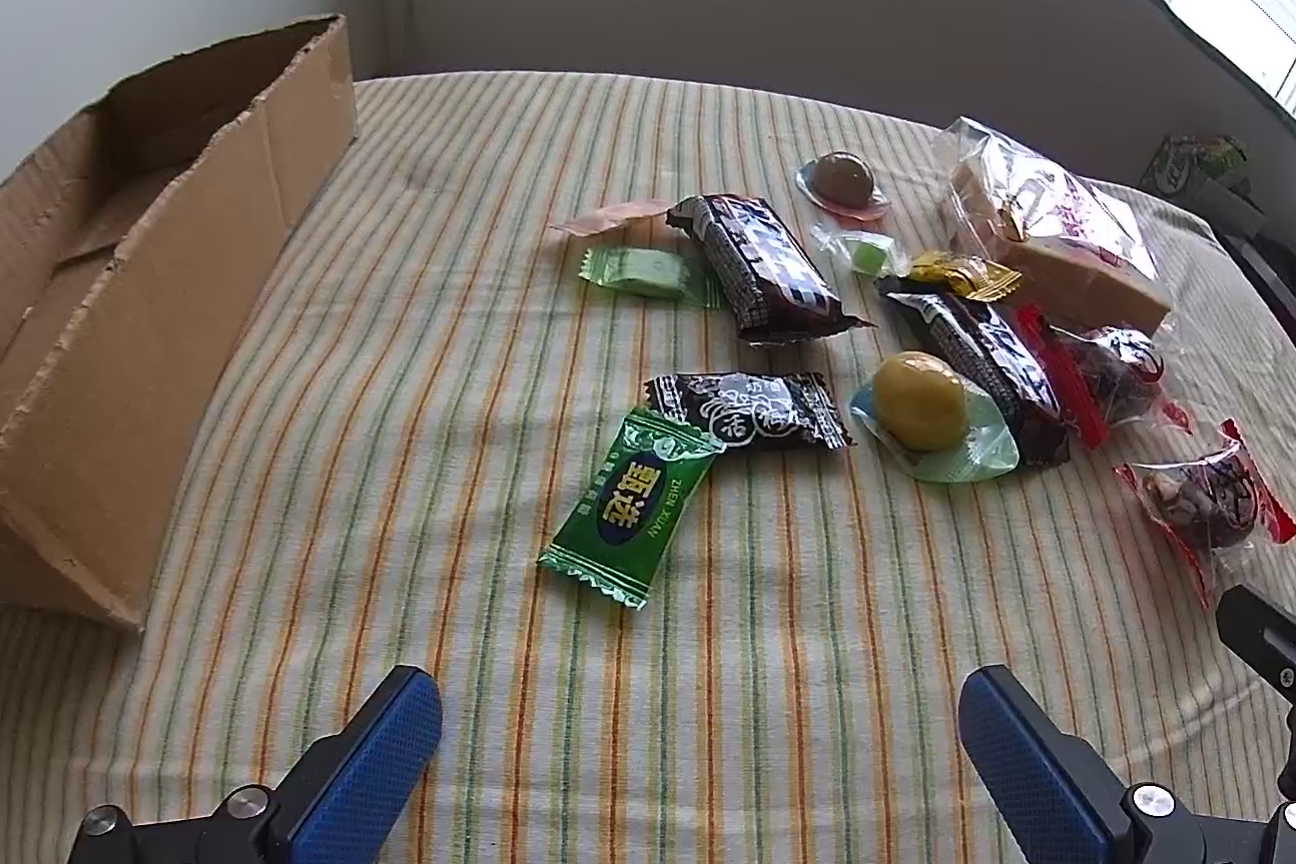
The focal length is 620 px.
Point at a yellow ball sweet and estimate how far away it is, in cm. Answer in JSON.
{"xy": [920, 401], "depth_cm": 15.5}
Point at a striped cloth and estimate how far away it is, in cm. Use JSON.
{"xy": [703, 840], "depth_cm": 10.4}
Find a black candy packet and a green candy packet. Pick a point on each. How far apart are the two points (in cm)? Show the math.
Black candy packet: pixel (748, 410), depth ≈ 15.0 cm
Green candy packet: pixel (614, 537), depth ≈ 13.2 cm
Difference across the image ≈ 4.2 cm
Depth difference = 15.0 − 13.2 = 1.8 cm
Straight-line distance = √(difference across the image² + depth difference²) = √(4.2² + 1.8²) = 4.6 cm
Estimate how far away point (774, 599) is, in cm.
13.5
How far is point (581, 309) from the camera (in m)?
0.176
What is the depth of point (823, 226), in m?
0.223
